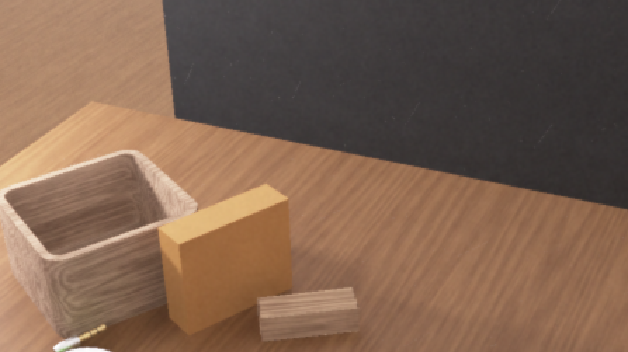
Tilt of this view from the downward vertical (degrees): 60
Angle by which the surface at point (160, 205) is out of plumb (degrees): 0
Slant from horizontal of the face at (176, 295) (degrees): 90
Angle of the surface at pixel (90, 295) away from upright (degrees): 0
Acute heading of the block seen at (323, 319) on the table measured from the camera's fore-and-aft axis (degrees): 82
